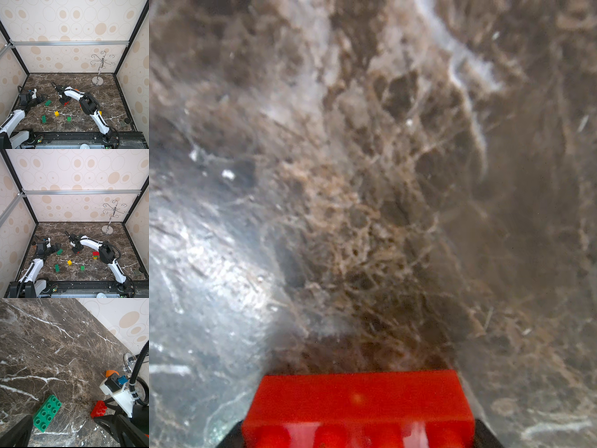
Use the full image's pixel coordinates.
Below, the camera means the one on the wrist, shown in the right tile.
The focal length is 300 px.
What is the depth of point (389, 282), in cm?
8.8
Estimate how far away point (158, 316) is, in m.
0.092
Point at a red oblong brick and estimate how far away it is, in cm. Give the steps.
Location: (360, 417)
Endpoints: (246, 447), (471, 441)
Apparent size = √((471 - 246)² + (447 - 441)²) = 225 px
Real size ≈ 5.9 cm
Depth = focal length × real size / apparent size = 300 × 5.9 / 225 = 7.9 cm
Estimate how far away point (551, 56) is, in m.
0.069
